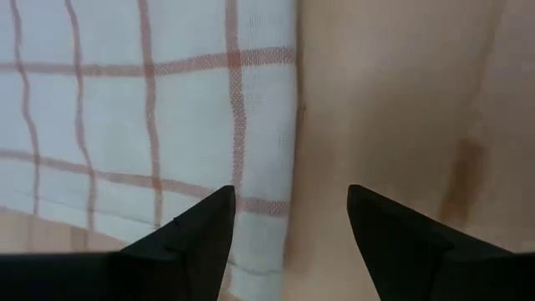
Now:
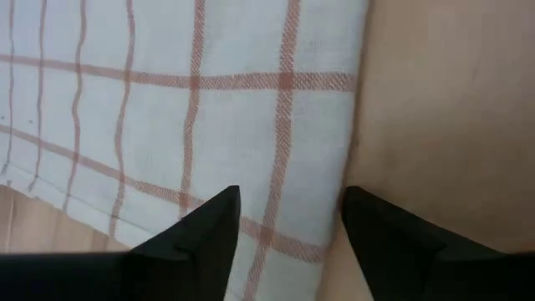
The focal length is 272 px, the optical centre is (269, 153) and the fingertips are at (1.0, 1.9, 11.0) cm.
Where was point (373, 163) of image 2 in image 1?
[320, 128]
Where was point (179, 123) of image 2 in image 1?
[139, 111]
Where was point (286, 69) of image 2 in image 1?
[232, 48]
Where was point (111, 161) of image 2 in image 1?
[77, 158]
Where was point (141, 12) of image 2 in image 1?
[82, 9]
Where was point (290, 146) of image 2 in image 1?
[246, 119]
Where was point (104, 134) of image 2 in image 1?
[64, 132]
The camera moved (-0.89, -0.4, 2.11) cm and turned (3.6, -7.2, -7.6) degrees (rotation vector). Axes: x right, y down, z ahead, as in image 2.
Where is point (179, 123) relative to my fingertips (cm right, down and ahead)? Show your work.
Same point in image 1: (139, 111)
Lens distortion: small
With the camera's turn undone = (139, 111) rotated by (-3.6, 7.2, 7.6) degrees = (185, 116)
Shift in y = 116 - 123 = -7 px, too small to triangulate
Estimated depth ≈ 15.3 cm
Right of the camera = (x - centre x) * depth / focal length = (179 - 269) * 15.3 / 272 = -5.1 cm
Down from the camera = (y - centre y) * depth / focal length = (123 - 153) * 15.3 / 272 = -1.7 cm
From the fingertips = (right, down, depth) - fingertips = (-5.1, -1.7, 15.3) - (1.0, 1.9, 11.0) = (-6.1, -3.6, 4.3) cm
Between the fingers? no
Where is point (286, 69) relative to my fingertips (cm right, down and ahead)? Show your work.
Same point in image 1: (232, 48)
Lens distortion: small
With the camera's turn undone = (232, 48) rotated by (-3.6, 7.2, 7.6) degrees = (279, 66)
Shift in x = 279 - 286 = -7 px, too small to triangulate
Estimated depth ≈ 11.9 cm
Right of the camera = (x - centre x) * depth / focal length = (286 - 269) * 11.9 / 272 = 0.7 cm
Down from the camera = (y - centre y) * depth / focal length = (69 - 153) * 11.9 / 272 = -3.7 cm
From the fingertips = (right, down, depth) - fingertips = (0.7, -3.7, 11.9) - (1.0, 1.9, 11.0) = (-0.3, -5.6, 0.9) cm
Between the fingers? no
